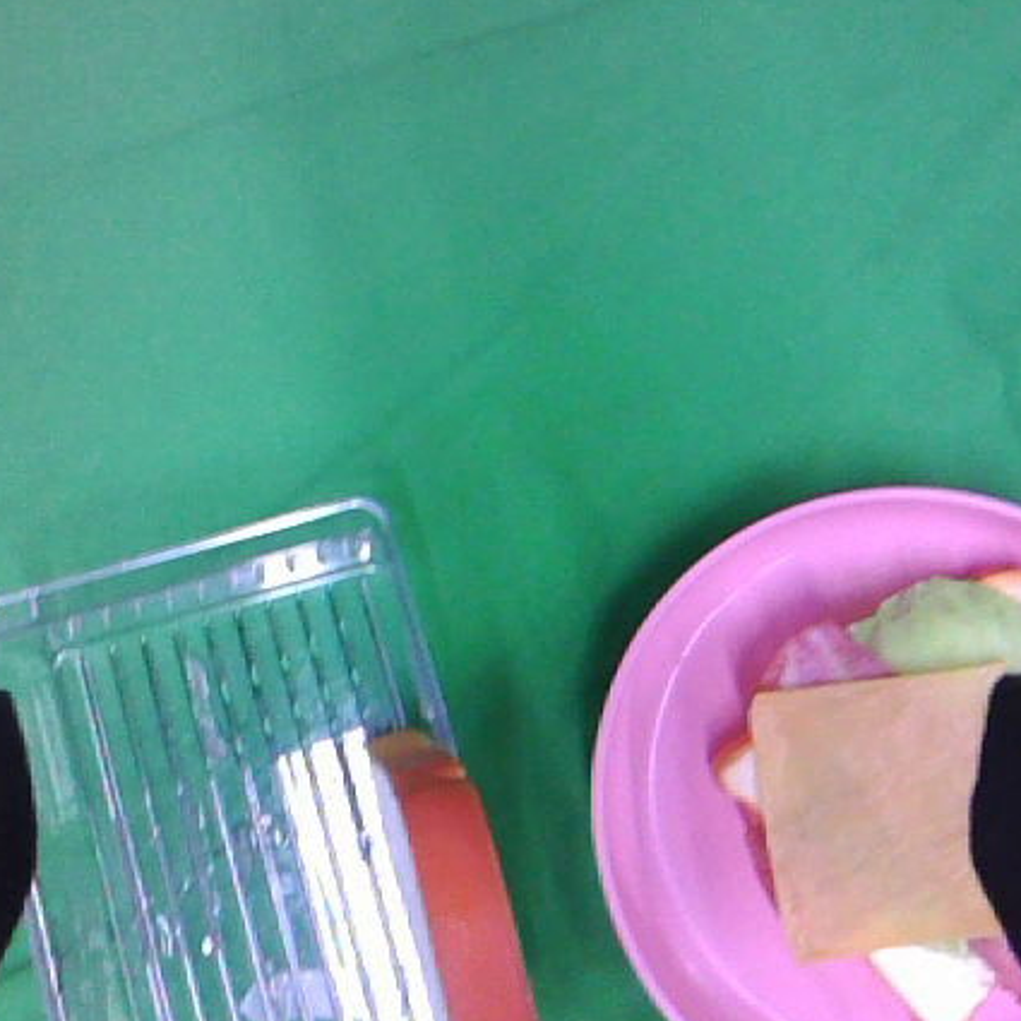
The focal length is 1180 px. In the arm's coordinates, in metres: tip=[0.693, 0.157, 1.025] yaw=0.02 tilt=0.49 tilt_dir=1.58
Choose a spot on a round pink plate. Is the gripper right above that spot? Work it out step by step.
Round pink plate: at (772, 1017)
Spot straight below the gripper: (476, 655)
Error right in the picture ≈ 0.096 m
Error up in the picture ≈ -0.112 m
Picture right, in the arm's axes = (cos(yaw), sin(yaw)) = (cos(0.02), sin(0.02)) = (1.000, 0.020)
Picture up, in the arm's axes = (-sin(yaw), cos(yaw)) = (-0.020, 1.000)
Move = error right × picture right + error up × picture up = 0.096 × (1.000, 0.020) + (-0.112) × (-0.020, 1.000) = (0.098, -0.110) m
Target = tip + move = (0.693, 0.157) + (0.098, -0.110) = (0.791, 0.047) m
Length of the move = √(0.098² + (-0.110)²) = 0.147 m
Lined up (within 0.02 m)? 0.147 ≥ 0.02, so no
